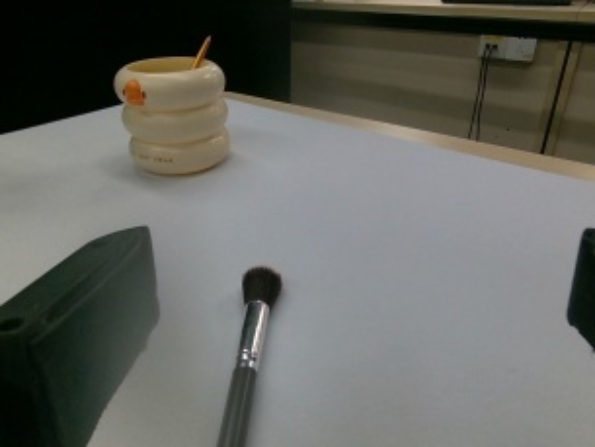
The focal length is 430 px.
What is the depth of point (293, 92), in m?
1.937
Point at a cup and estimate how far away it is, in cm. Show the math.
Position in the image: (176, 110)
Edges: (123, 121), (226, 109)
Size in the image = √((226 − 123)² + (121 − 109)²) = 104 px
Actual size ≈ 9.6 cm
Depth = focal length × actual size / size in the image = 430 × 9.6 / 104 = 39.7 cm
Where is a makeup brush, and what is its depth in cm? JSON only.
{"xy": [262, 280], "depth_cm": 25.5}
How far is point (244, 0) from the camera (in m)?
1.280
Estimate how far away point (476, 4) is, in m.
1.380
